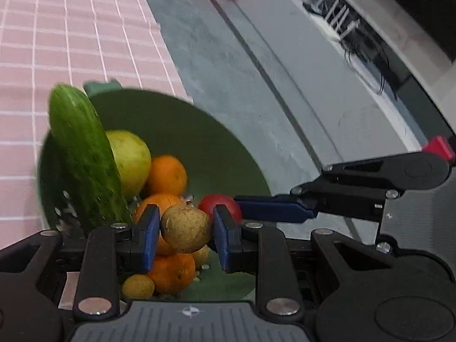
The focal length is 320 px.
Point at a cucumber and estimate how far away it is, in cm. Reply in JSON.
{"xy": [96, 195], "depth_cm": 20.4}
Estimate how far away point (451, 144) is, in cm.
116.9
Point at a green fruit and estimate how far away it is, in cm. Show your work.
Pixel: (132, 153)
Edges: (124, 130), (141, 189)
Apparent span = sqrt((141 - 124)^2 + (189 - 130)^2) = 61 px
True span ≈ 5.1 cm
Depth = focal length * true span / apparent span = 320 * 5.1 / 61 = 26.8 cm
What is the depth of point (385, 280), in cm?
6.1
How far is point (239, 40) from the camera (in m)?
1.615
